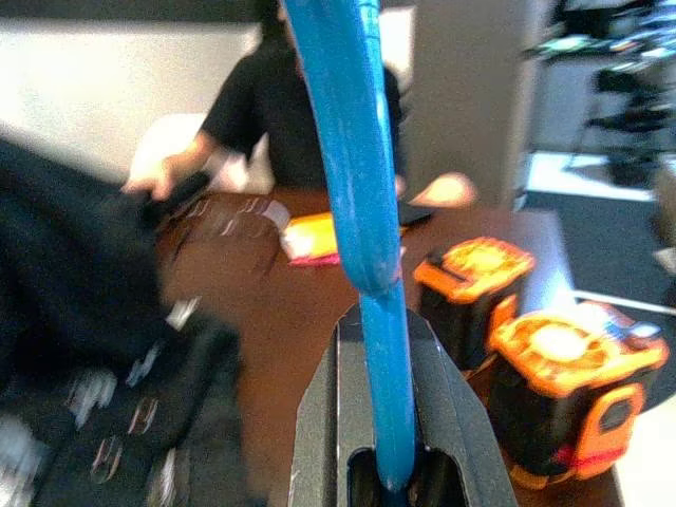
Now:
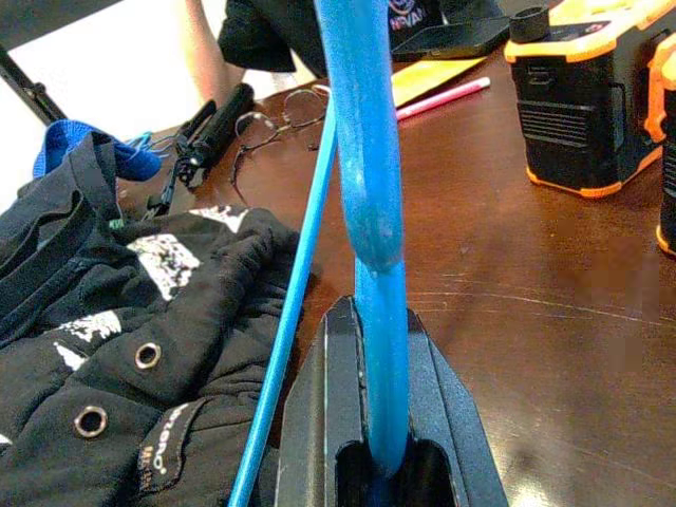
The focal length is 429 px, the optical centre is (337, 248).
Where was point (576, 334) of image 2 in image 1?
hidden
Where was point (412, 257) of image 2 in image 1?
hidden
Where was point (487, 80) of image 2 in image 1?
hidden
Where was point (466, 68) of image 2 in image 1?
hidden
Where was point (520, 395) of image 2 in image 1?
out of view
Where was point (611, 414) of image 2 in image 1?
out of view
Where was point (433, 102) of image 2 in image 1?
hidden
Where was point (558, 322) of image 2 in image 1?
hidden
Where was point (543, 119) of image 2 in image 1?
hidden
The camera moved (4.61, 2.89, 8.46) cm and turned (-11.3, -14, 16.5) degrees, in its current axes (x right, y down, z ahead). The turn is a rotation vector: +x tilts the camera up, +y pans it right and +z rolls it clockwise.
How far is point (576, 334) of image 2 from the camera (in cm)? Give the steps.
Same point in image 1: hidden, so can't triangulate
Estimated depth ≈ 17.3 cm
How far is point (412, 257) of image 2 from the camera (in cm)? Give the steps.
Same point in image 1: hidden, so can't triangulate
Estimated depth ≈ 24.7 cm
